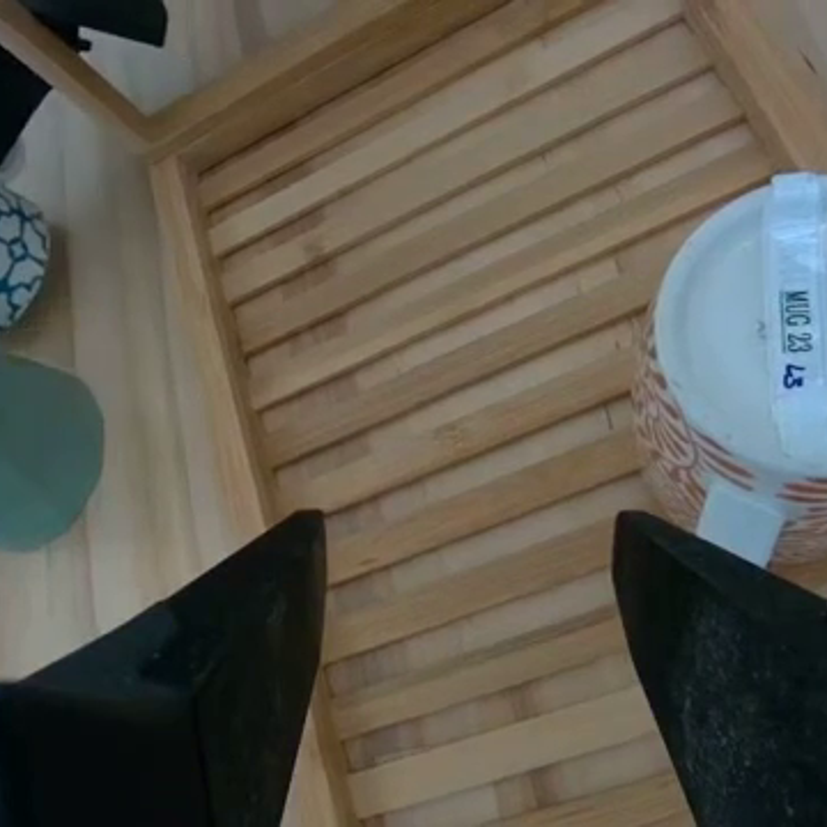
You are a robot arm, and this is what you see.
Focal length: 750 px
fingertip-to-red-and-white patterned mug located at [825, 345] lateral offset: 7.6 centimetres right
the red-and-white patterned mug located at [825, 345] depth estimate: 15.6 centimetres
